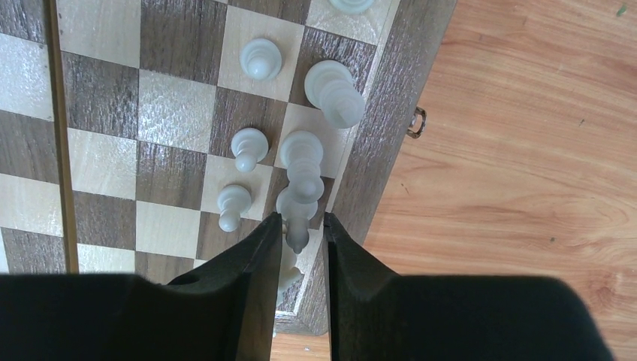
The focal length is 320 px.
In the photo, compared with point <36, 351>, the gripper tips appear higher.
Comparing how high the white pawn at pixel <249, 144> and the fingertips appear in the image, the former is higher.
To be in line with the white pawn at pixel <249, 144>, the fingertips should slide 2.3 cm to the left.
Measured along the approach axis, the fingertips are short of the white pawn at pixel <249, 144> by 1.9 cm.
